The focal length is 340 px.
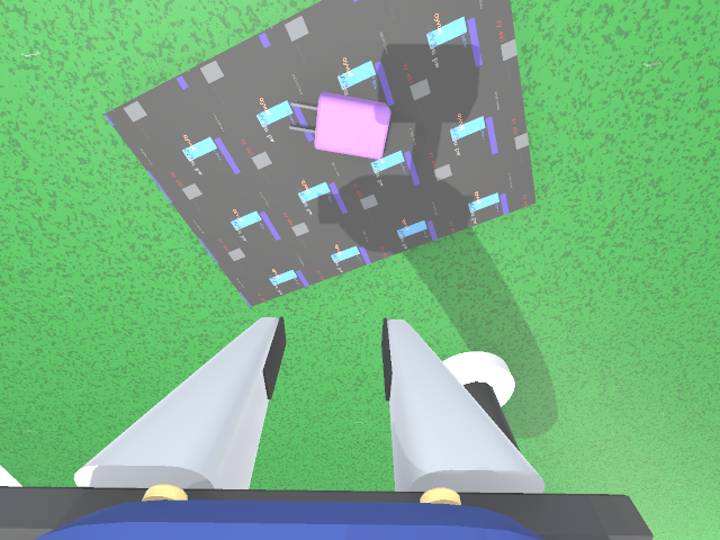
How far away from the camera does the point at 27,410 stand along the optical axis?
1.263 ft

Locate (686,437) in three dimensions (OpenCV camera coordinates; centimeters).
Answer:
(44.6, 22.8, 47.0)

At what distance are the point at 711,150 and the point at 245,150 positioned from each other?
336 mm

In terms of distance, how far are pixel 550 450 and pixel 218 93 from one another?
1.853ft

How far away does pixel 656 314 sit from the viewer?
34.3cm

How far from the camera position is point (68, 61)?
0.686 ft

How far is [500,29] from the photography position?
19.4cm

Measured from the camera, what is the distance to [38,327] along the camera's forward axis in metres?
0.321

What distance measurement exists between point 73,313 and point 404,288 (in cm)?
30.2

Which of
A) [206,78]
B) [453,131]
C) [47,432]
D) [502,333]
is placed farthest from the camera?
[47,432]

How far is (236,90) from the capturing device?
20.5 cm

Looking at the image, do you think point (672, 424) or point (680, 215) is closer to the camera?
point (680, 215)

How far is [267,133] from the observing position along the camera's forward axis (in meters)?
0.219

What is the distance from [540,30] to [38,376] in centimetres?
53.2

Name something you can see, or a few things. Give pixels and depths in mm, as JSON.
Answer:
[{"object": "book", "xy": [326, 199], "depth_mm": 244}, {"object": "plug", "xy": [349, 125], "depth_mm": 193}]

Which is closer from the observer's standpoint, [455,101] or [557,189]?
[455,101]

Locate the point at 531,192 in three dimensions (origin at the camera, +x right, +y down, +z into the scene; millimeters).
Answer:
(124, -56, 248)

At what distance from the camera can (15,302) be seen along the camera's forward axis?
0.304 metres
